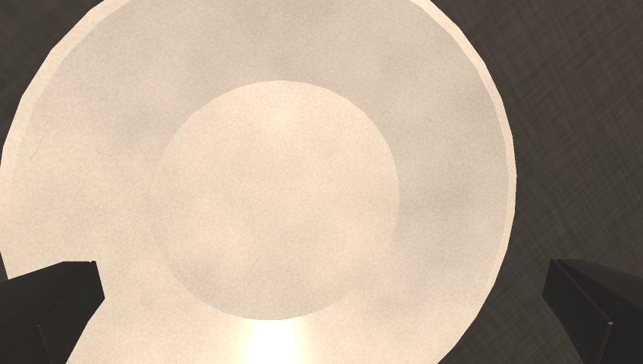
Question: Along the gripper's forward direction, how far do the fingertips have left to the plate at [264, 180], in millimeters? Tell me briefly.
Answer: The plate: 41 mm.

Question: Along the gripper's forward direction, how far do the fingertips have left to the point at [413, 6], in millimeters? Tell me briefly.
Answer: The point at [413, 6]: 40 mm.

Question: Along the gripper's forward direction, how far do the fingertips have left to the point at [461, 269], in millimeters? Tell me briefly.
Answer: The point at [461, 269]: 38 mm.

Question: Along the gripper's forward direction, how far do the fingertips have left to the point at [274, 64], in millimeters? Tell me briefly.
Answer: The point at [274, 64]: 45 mm.

